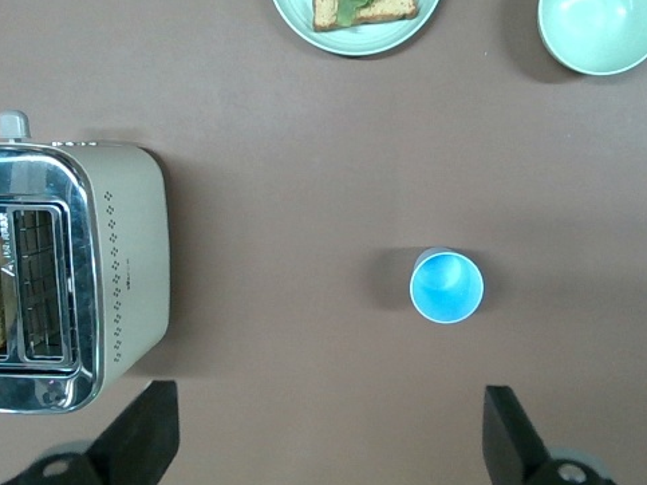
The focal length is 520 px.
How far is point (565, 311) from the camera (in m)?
0.631
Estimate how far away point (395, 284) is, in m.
0.633
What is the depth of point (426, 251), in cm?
62.7
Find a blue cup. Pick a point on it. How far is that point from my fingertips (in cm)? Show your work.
Where the fingertips would meet: at (331, 413), depth ~ 16.4 cm
Blue cup: at (448, 286), depth ~ 60.8 cm
Forward = object depth - fingertip depth = 60.8 - 16.4 = 44.4 cm
Right of the fingertips ~ 10.8 cm
Down from the fingertips ~ 1.8 cm
Distance = sqrt(forward**2 + right**2 + down**2) = sqrt(44.4**2 + 10.8**2 + 1.8**2) = 45.7 cm
